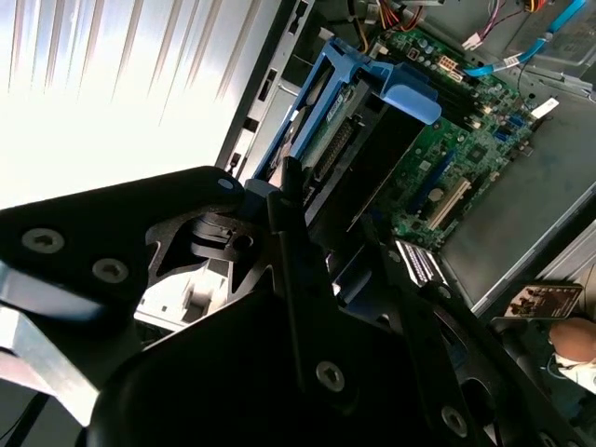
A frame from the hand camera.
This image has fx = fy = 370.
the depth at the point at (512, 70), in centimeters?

44.7

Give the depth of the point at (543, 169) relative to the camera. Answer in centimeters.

44.3

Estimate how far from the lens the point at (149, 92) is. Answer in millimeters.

464

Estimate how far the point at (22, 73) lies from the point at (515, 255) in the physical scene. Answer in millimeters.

636

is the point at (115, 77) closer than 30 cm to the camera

Nope.

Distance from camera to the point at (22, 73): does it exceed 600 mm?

Nope.

